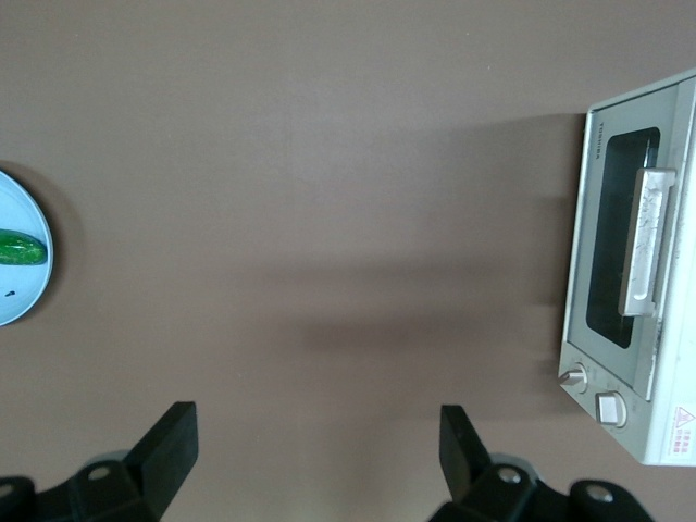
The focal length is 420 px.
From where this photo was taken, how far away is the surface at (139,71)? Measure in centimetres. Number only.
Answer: 52.9
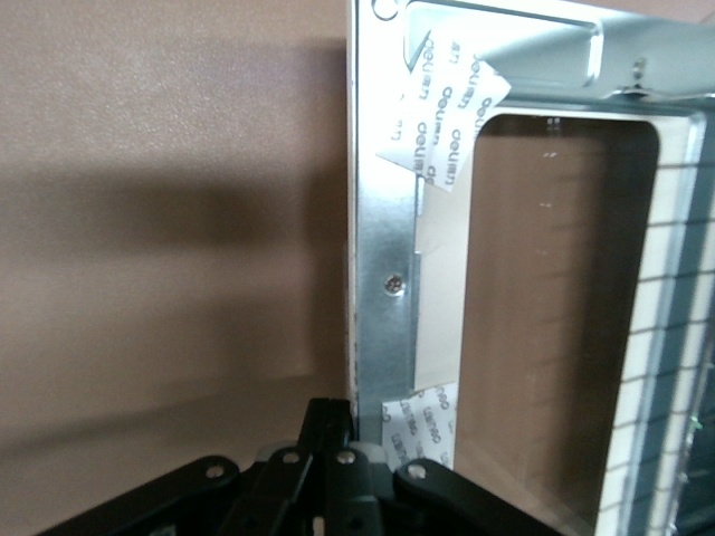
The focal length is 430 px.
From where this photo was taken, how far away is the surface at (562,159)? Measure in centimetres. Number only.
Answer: 19.2
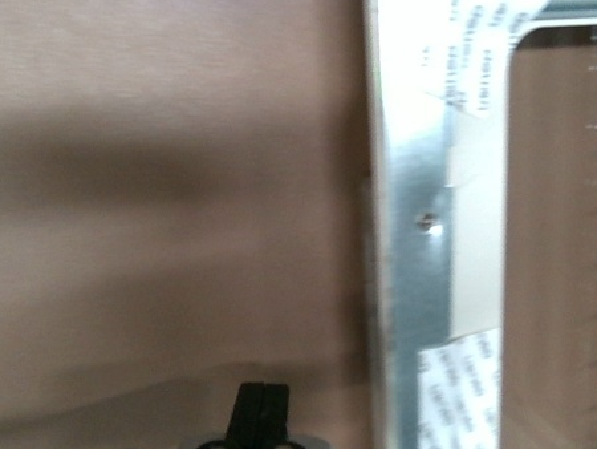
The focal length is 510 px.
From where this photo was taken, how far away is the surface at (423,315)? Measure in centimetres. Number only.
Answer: 15.0
